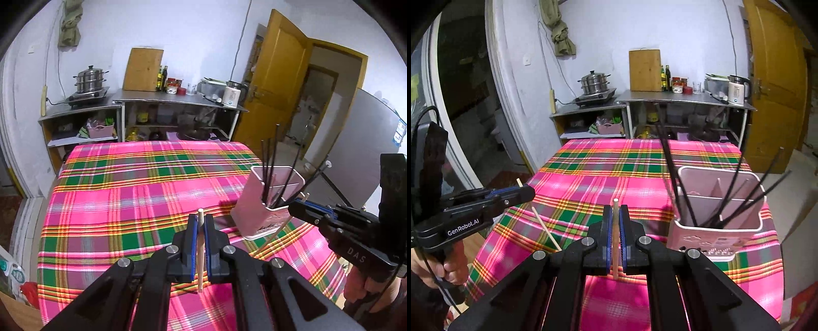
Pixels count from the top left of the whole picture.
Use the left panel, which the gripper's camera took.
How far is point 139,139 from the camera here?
149.9 cm

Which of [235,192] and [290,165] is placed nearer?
[235,192]

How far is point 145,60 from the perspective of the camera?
107.7 cm

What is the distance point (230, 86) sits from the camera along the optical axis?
1.21m

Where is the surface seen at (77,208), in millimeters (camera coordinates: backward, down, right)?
(-281, 73, -295)

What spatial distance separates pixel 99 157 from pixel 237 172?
481 millimetres

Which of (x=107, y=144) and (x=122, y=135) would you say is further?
(x=122, y=135)

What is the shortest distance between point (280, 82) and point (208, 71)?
0.83 meters

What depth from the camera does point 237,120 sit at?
1.57 m

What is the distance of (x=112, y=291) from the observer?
0.04 metres

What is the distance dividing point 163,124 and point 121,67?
0.77 metres

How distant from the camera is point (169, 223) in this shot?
0.33 meters

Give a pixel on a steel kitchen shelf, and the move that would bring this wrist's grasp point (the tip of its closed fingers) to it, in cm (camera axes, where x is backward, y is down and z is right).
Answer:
[178, 98], offset (-105.7, -70.6, -19.8)

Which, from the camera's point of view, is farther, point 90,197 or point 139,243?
point 90,197

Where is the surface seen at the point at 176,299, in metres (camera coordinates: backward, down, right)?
(-0.207, 0.209, -0.044)

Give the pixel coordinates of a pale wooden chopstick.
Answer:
(201, 257)

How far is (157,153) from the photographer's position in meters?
0.53

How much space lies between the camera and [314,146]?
2466 mm

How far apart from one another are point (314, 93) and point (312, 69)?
67.5 cm
